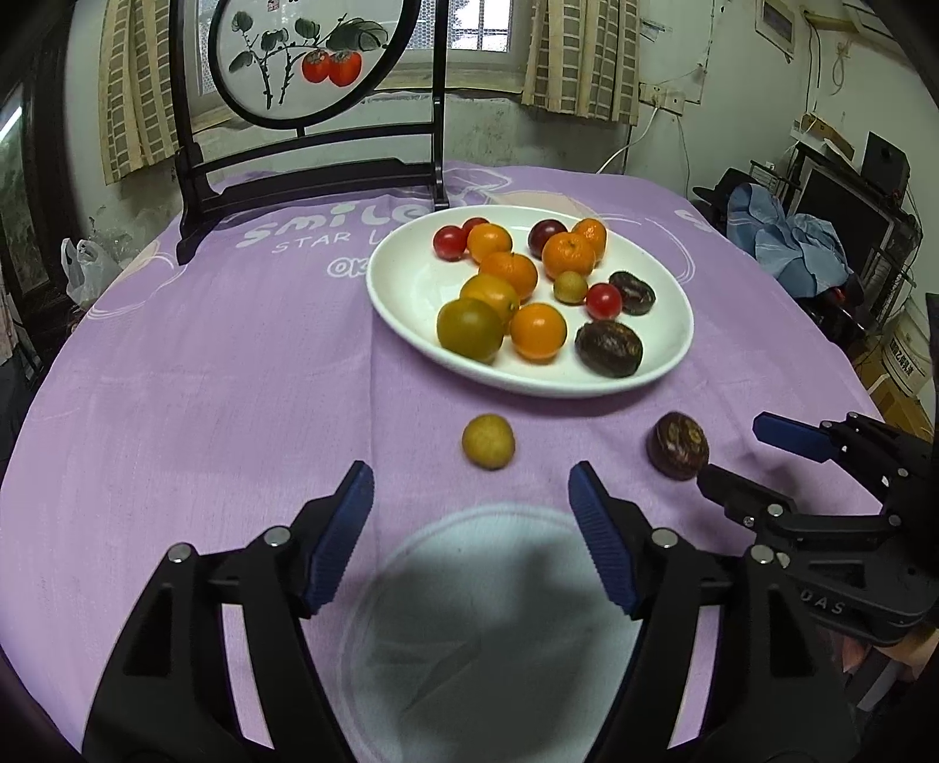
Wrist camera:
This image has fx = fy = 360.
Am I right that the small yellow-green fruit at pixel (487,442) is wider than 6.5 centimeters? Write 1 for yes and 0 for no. 0
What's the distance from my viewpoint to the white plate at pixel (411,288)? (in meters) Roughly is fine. The white plate at pixel (411,288) sits about 0.28 meters away.
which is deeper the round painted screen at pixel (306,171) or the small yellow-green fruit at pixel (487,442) The round painted screen is the farther one.
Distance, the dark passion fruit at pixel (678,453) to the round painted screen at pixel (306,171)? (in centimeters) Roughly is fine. About 49 centimeters.
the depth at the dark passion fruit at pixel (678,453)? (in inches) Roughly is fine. It's roughly 7 inches from the lens.
